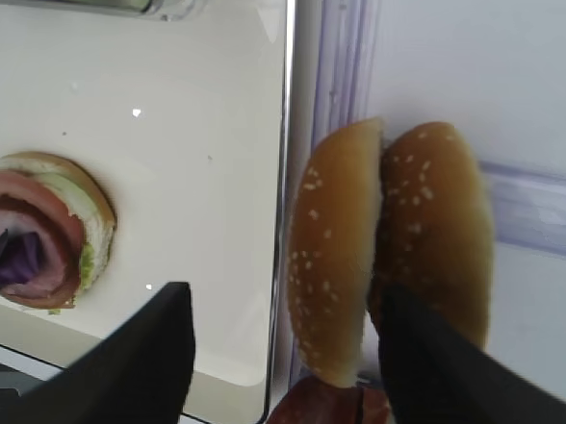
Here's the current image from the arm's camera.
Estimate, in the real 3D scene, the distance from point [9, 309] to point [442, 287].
327 millimetres
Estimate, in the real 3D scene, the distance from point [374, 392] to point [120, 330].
167 millimetres
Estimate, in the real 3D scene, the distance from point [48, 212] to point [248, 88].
127 millimetres
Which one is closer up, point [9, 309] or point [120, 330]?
point [120, 330]
